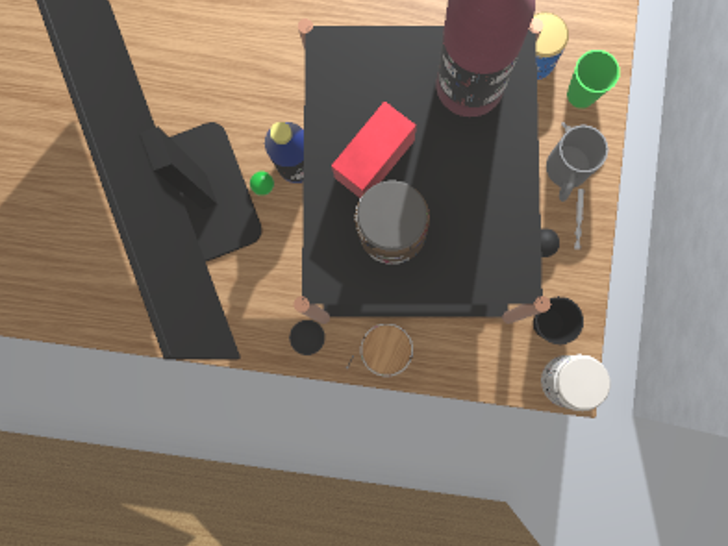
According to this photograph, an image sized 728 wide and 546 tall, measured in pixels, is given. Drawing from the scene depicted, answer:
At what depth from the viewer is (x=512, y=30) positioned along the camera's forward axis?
0.775 m

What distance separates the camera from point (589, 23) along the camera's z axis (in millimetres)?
1343

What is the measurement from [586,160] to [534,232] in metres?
0.378

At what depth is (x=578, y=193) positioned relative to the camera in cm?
130.4

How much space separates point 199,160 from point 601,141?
651mm

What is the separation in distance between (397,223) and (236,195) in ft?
1.657

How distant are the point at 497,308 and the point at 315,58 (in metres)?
0.505

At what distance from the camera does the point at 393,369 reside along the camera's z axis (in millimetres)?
1192

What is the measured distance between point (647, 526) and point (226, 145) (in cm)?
152.4

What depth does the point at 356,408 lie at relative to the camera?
7.088ft

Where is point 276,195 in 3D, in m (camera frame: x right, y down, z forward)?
(-0.145, -0.130, 1.331)

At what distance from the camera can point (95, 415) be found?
7.174 feet

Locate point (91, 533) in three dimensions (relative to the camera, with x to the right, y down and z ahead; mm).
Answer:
(-422, 405, 1262)

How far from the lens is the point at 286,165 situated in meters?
1.212

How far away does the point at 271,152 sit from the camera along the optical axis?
119.3cm

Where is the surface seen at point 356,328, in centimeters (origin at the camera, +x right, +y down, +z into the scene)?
(-1.2, 9.0, 130.2)

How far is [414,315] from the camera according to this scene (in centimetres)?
129.2
